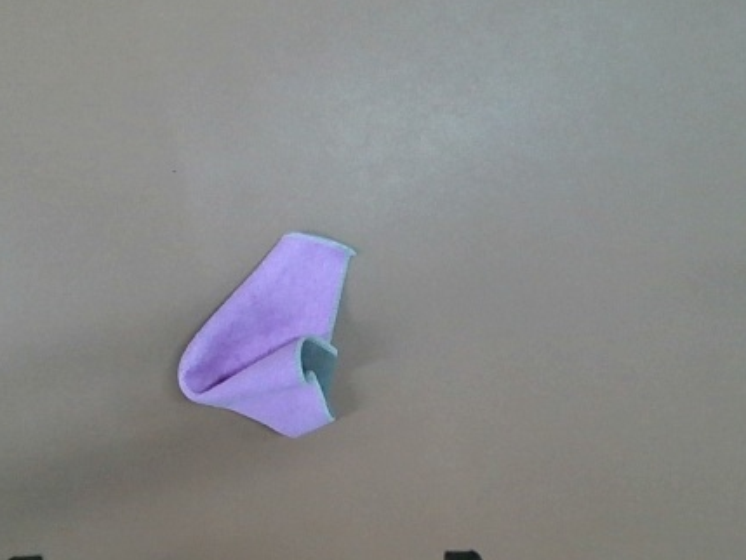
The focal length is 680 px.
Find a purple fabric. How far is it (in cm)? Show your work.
Position in the image: (259, 360)
Edges: (252, 418), (274, 248)
Span in pixels = √((274 − 252)² + (418 − 248)²) = 171 px
Physical span ≈ 14.0 cm
Distance from the camera = focal length × physical span / span in pixels = 680 × 14.0 / 171 = 55.7 cm
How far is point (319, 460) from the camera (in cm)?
58.5
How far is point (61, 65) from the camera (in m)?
0.539
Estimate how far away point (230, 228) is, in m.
0.557
